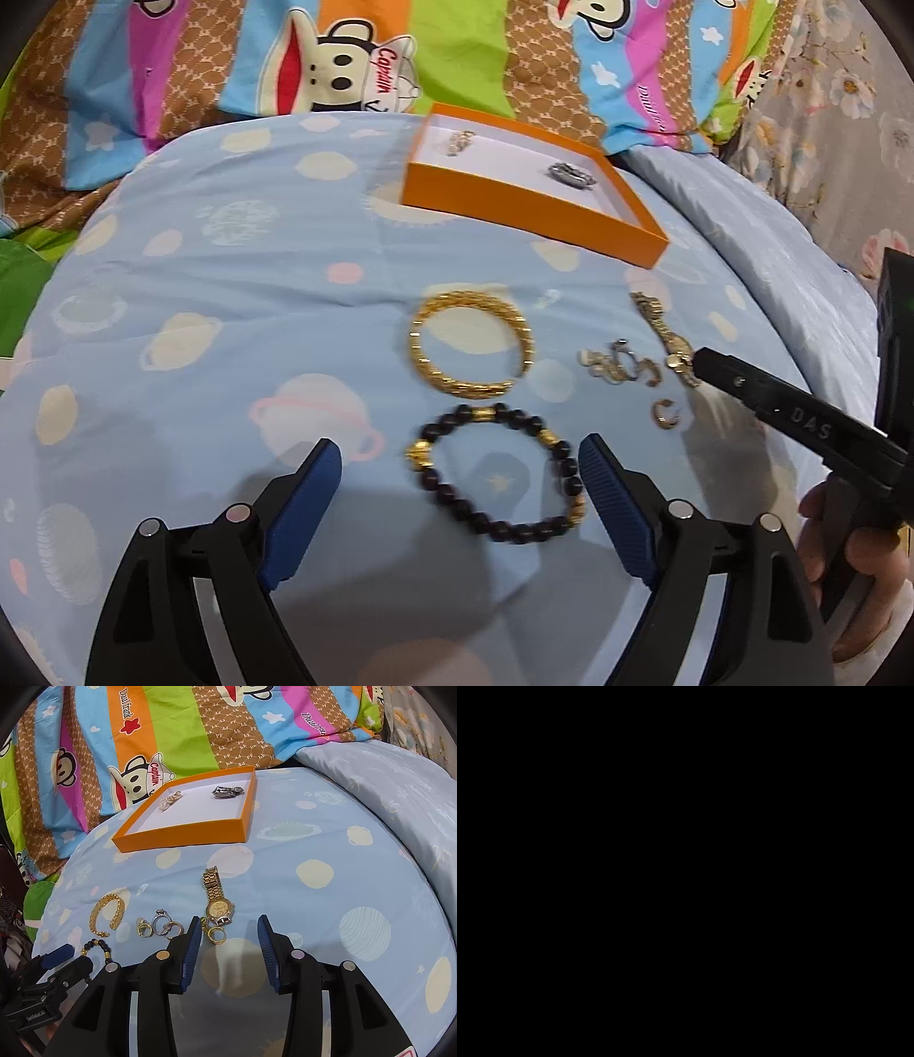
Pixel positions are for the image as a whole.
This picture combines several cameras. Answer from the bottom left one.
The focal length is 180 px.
### Of the gold watch at (x=216, y=901) and the spot at (x=347, y=1003), which has the smaller depth?
the spot at (x=347, y=1003)

### Is the spot at (x=104, y=939) in excess of 2.6 inches from the lens? Yes or no?
yes

### Please verify whether the lens is less than 20 inches from the spot at (x=279, y=769). Yes or no?
yes

